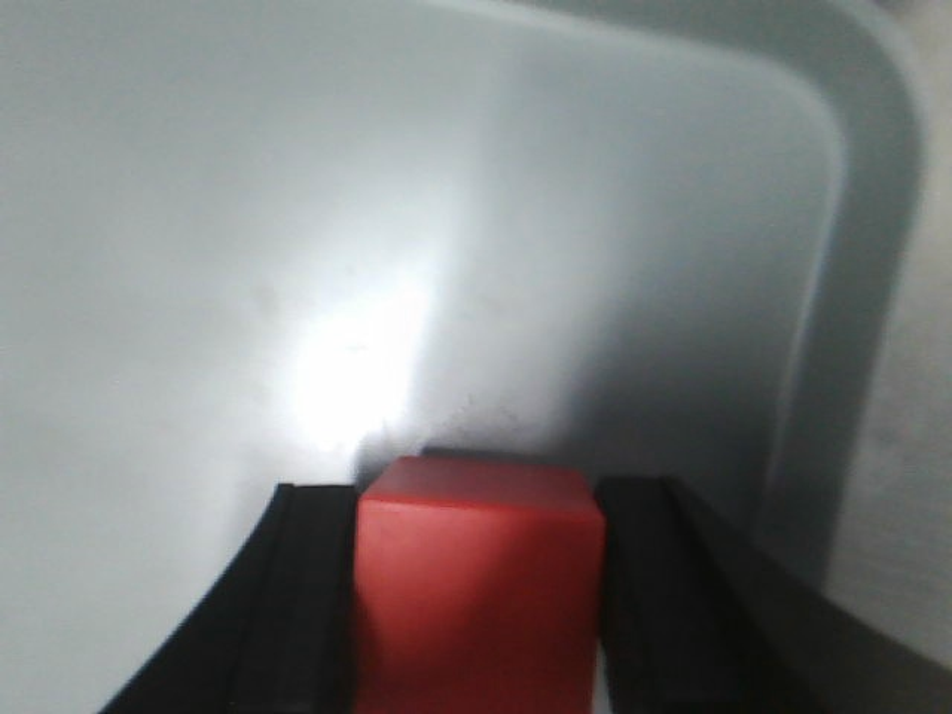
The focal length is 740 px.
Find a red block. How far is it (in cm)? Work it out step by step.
Location: (478, 565)
Endpoints: (356, 586), (598, 586)
Apparent size = 598 - 356 = 242 px
True size: about 3.2 cm
Distance = focal length * true size / apparent size = 740 * 3.2 / 242 = 9.8 cm
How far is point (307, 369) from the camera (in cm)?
15.7
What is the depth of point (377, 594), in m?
0.10
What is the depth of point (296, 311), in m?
0.16
